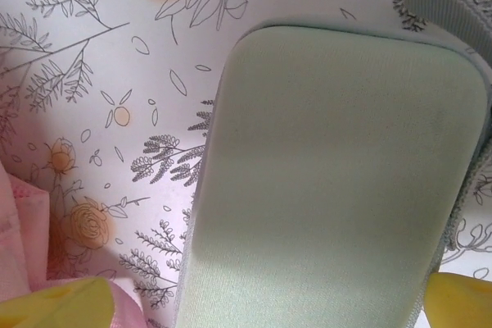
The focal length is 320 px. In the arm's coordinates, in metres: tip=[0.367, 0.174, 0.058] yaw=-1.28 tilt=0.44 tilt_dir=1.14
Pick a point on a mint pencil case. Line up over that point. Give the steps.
Mint pencil case: at (327, 176)
Spot straight below the gripper: (270, 287)
Error right in the image ≈ 0.016 m
Error up in the image ≈ 0.033 m
Image right, in the arm's axes = (cos(yaw), sin(yaw)) = (cos(-1.28), sin(-1.28)) = (0.287, -0.958)
Image up, in the arm's axes = (-sin(yaw), cos(yaw)) = (0.958, 0.287)
Move = error right × image right + error up × image up = 0.016 × (0.287, -0.958) + 0.033 × (0.958, 0.287) = (0.036, -0.006) m
Target = tip + move = (0.367, 0.174) + (0.036, -0.006) = (0.403, 0.168) m
Length of the move = √(0.036² + (-0.006)²) = 0.036 m
Lined up to begin with (within 0.02 m)? 0.036 ≥ 0.02, so no
